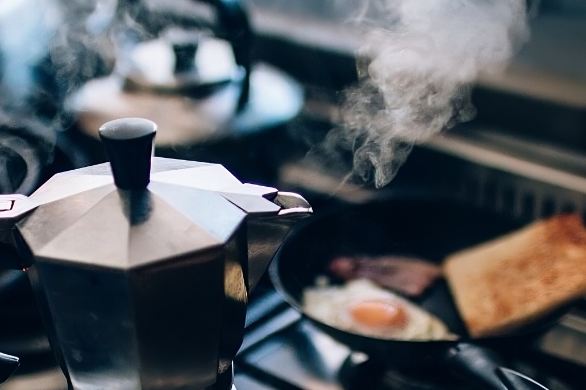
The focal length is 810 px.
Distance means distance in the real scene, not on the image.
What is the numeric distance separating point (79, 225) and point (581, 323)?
52 centimetres

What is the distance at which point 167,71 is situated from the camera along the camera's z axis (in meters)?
0.87

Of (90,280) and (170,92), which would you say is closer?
(90,280)

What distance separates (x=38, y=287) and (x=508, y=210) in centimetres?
60

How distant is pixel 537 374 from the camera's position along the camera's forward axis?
0.68 m

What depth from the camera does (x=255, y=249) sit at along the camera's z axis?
487 mm

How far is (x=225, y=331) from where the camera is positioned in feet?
1.53

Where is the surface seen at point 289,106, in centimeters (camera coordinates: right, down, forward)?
(0, -9, 86)

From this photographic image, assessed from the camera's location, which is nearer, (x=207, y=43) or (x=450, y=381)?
(x=450, y=381)

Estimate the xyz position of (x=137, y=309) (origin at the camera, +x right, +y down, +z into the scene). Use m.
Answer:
(-0.08, 0.06, 0.43)

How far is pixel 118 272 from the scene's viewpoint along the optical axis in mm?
413

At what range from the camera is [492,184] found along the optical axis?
921 mm

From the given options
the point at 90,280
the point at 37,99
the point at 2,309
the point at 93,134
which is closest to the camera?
the point at 90,280

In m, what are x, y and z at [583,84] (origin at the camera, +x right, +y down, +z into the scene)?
(0.32, -0.12, 0.91)

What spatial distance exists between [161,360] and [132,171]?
0.10 metres

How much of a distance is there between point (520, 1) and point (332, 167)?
1.04 ft

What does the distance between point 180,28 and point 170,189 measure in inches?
31.2

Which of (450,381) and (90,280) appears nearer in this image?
(90,280)

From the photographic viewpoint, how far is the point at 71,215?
442mm

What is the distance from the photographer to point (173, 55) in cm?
89

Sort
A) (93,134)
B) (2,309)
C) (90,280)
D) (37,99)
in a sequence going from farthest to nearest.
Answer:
(37,99)
(93,134)
(2,309)
(90,280)

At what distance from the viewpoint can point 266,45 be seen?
3.87 feet

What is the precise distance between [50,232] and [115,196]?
0.04 m
